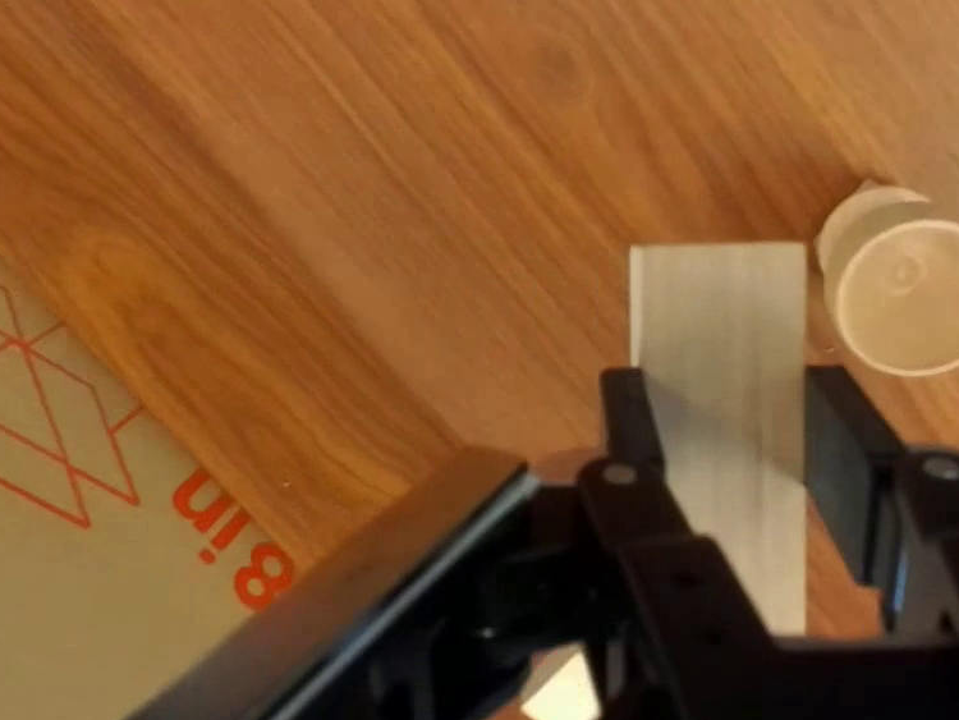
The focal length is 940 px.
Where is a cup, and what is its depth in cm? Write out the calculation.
Pixel: (916, 274)
Endpoints: (858, 355), (949, 220)
Apparent size = √((949 - 858)² + (355 - 220)²) = 163 px
Actual size ≈ 4.5 cm
Distance = focal length × actual size / apparent size = 940 × 4.5 / 163 = 26.0 cm
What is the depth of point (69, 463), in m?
0.356
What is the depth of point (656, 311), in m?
0.180
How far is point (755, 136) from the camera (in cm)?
32.3
